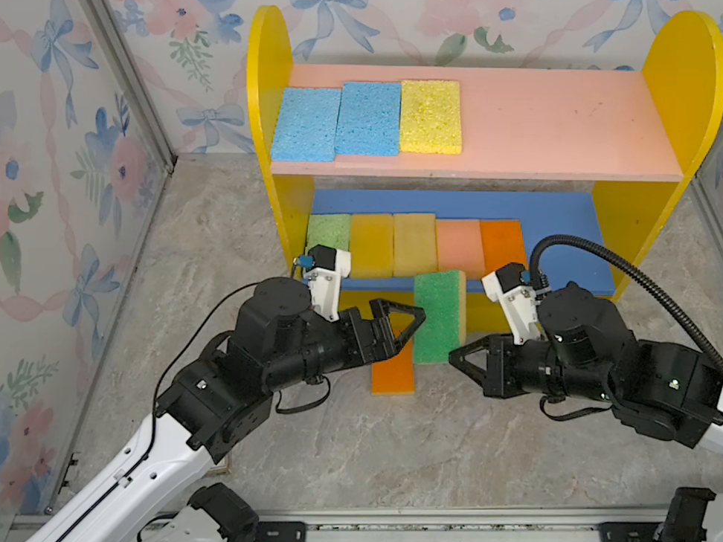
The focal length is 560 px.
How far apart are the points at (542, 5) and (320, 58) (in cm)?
41.8
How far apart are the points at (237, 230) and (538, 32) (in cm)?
69.6
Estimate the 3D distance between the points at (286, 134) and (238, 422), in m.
0.329
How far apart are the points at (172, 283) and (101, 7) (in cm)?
49.9
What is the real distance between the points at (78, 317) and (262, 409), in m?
0.574
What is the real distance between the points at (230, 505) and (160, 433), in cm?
25.2
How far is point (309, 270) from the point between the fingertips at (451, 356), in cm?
20.7
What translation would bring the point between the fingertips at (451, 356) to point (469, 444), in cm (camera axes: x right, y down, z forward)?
4.2, 17.6, 15.9
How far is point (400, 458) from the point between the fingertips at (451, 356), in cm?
25.0
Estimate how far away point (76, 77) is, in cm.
93.0
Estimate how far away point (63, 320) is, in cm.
89.6
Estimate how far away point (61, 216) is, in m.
0.887
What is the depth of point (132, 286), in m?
1.074
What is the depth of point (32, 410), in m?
0.812
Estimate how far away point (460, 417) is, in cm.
87.5
